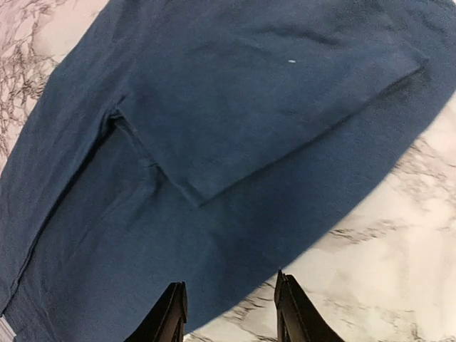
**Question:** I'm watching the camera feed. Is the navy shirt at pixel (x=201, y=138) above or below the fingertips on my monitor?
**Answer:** In the image, the navy shirt at pixel (x=201, y=138) is above the fingertips.

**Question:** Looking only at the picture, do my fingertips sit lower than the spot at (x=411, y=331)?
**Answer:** No.

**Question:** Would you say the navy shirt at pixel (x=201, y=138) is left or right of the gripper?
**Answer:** Left, judging by the image.

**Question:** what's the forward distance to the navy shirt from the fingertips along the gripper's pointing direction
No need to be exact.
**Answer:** 9 cm ahead.

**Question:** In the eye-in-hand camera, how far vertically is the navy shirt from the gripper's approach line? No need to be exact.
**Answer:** Around 4 cm up, I think.

